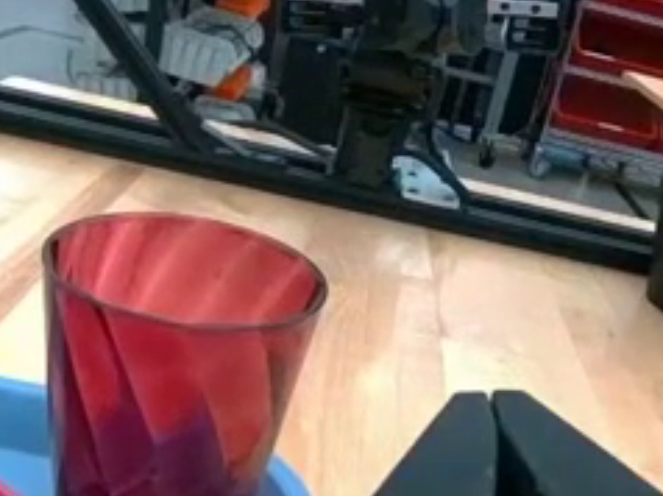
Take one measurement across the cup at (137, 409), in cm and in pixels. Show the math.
Real size ≈ 7.2 cm
Endpoints: (48, 409), (285, 409)
Size in pixels = 285 − 48 = 237 px
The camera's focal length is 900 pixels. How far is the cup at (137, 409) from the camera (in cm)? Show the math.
Depth = focal length × real size ÷ size in pixels = 900 × 7.2 ÷ 237 = 27.3 cm
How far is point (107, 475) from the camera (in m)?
0.272
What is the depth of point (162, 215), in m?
0.311
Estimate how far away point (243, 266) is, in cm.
31.8
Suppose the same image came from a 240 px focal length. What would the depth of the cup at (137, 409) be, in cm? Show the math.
Depth = focal length × real size ÷ size in pixels = 240 × 7.2 ÷ 237 = 7.3 cm
